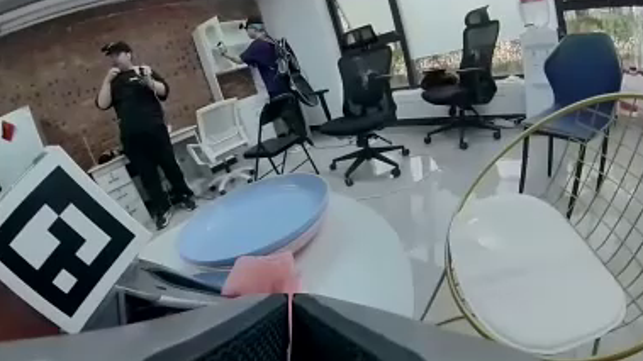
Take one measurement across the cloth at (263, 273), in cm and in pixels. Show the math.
Real span ~ 6.2 cm
Opposite edges: (227, 275), (297, 273)
Span in pixels = sqrt((297 - 227)**2 + (275 - 273)**2) = 70 px
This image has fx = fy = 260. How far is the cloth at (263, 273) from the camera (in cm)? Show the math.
Distance from the camera = focal length * real span / span in pixels = 260 * 6.2 / 70 = 23.0 cm
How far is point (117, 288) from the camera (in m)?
0.111
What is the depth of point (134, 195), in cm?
229.8
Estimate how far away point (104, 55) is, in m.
2.376
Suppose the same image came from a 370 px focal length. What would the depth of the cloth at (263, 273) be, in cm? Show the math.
Distance from the camera = focal length * real span / span in pixels = 370 * 6.2 / 70 = 32.8 cm
